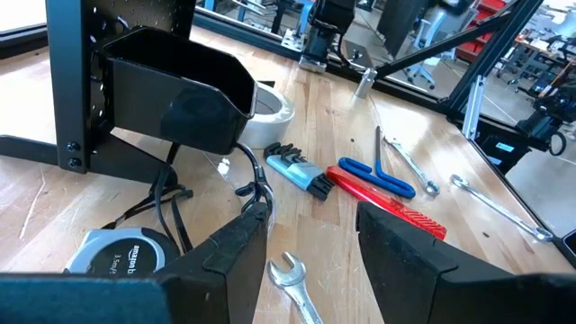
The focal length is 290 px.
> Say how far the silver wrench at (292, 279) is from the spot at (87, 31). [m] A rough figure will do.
roughly 0.20m
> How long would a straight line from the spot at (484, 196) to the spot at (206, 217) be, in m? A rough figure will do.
roughly 0.41m
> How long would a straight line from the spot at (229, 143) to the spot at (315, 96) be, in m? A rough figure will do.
roughly 0.35m
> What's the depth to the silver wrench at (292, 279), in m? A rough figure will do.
roughly 0.22m
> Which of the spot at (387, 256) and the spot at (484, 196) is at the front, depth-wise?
the spot at (387, 256)
